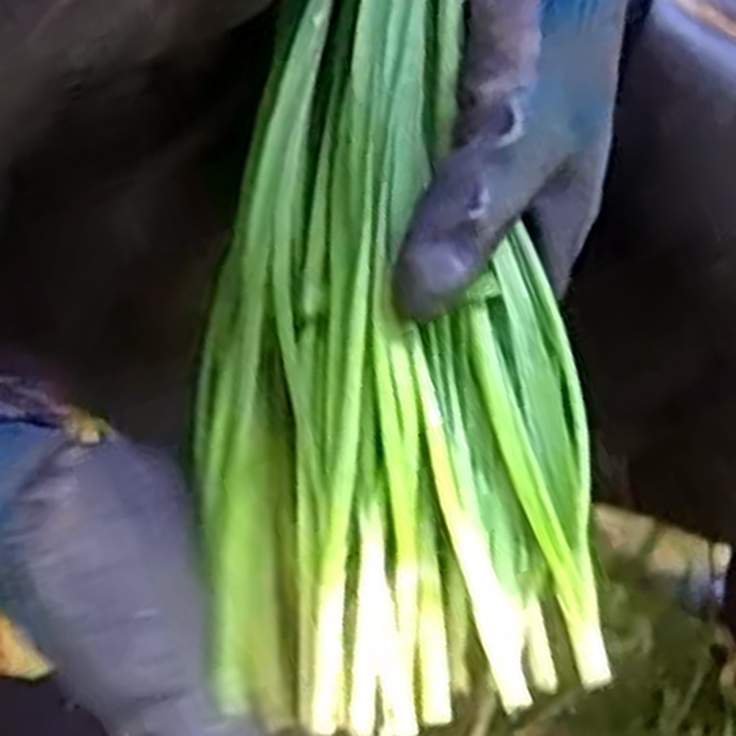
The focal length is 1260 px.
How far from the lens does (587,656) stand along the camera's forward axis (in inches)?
14.40

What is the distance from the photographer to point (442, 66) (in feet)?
1.252

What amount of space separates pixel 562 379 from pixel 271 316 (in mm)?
89

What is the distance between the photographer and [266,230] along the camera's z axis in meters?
0.378

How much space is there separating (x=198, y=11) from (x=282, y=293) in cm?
8.4

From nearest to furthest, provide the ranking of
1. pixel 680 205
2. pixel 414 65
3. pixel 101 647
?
pixel 101 647 < pixel 414 65 < pixel 680 205

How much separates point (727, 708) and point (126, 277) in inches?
19.12

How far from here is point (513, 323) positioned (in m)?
0.375

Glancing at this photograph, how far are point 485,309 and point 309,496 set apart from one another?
0.076 metres

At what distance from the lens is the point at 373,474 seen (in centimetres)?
36.3

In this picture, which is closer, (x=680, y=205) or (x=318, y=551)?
(x=318, y=551)

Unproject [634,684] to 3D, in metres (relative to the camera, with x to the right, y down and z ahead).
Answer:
(0.163, 0.193, 0.784)

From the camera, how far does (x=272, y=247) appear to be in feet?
1.231

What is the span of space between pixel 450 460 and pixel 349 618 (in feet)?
0.175

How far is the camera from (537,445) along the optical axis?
371mm

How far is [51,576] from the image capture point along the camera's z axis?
0.347m

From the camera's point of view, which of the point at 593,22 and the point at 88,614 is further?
the point at 593,22

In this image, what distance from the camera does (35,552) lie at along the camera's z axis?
1.145 feet

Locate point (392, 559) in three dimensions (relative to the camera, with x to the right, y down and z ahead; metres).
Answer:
(0.007, 0.054, 0.364)

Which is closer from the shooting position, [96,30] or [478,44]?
[96,30]

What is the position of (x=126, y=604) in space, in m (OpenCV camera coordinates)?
(-0.064, 0.063, 0.341)

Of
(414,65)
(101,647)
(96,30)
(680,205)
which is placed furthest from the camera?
(680,205)

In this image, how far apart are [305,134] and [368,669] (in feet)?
0.518
